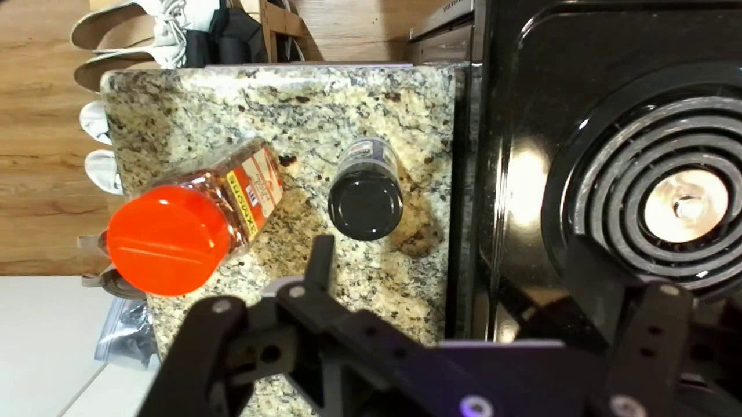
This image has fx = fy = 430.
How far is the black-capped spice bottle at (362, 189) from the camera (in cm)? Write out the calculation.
Real size ≈ 4.0 cm
Edges: (330, 189), (400, 189)
Apparent size = 400 - 330 = 70 px
Distance from the camera = focal length · real size / apparent size = 430 · 4.0 / 70 = 24.6 cm
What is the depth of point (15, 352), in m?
0.969
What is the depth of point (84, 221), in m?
1.280
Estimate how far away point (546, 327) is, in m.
0.336
